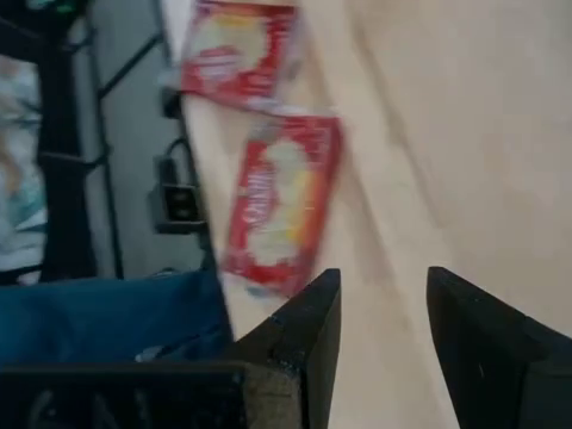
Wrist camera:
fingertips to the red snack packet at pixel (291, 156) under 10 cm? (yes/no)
no
